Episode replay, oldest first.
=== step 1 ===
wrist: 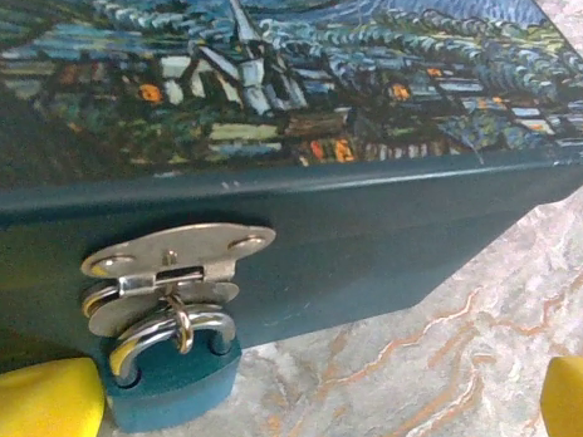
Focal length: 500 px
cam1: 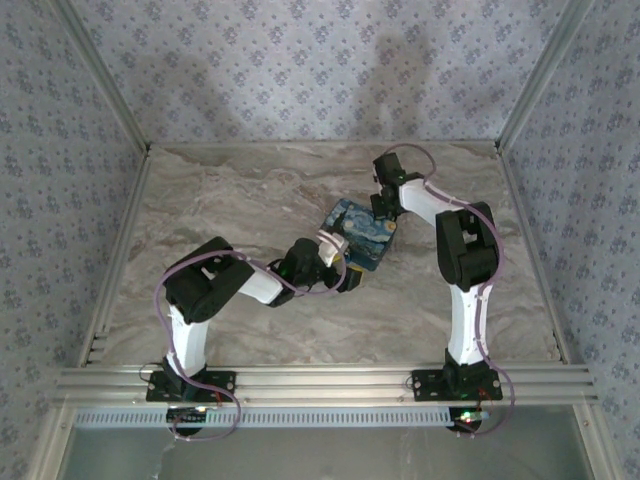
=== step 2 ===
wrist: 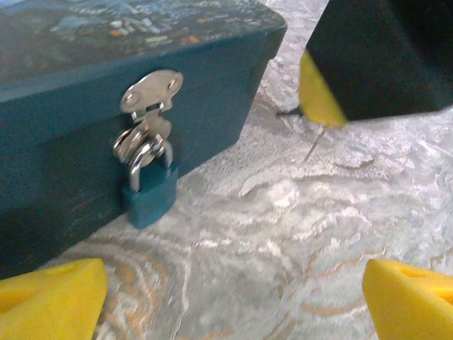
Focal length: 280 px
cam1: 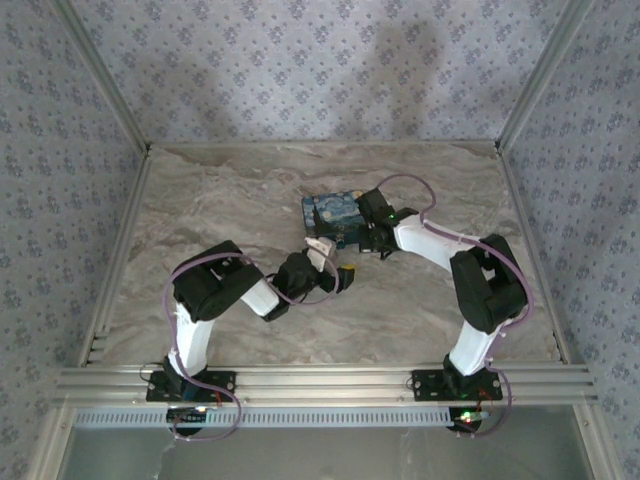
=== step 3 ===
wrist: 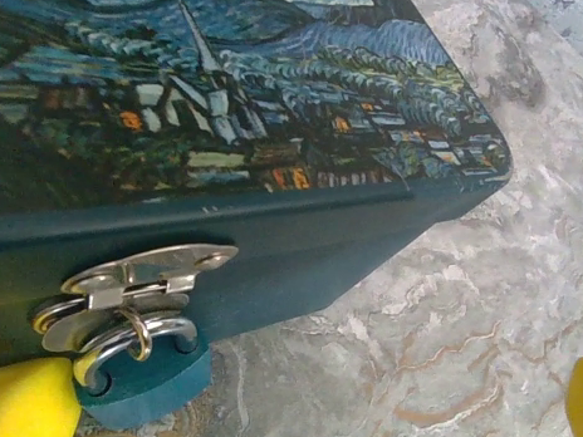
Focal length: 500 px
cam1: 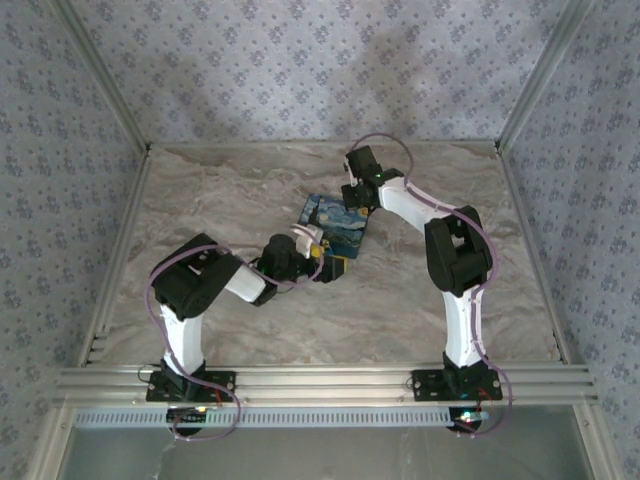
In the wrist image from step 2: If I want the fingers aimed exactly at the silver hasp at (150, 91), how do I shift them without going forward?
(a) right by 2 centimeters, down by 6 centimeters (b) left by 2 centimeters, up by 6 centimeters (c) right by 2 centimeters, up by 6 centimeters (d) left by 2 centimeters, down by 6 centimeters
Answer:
(b) left by 2 centimeters, up by 6 centimeters
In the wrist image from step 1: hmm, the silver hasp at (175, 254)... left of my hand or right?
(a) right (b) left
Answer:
(b) left
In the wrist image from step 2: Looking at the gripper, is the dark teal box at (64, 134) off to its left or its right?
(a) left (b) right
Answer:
(a) left
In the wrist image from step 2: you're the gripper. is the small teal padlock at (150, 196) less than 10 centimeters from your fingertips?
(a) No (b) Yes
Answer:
(b) Yes
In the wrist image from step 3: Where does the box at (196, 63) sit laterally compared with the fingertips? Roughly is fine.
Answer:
Left by 2 centimeters.
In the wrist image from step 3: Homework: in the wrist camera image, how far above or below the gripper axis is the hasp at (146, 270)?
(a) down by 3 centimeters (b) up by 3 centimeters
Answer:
(b) up by 3 centimeters
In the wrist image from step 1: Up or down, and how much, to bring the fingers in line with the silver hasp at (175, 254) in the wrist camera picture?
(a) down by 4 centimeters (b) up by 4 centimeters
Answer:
(b) up by 4 centimeters
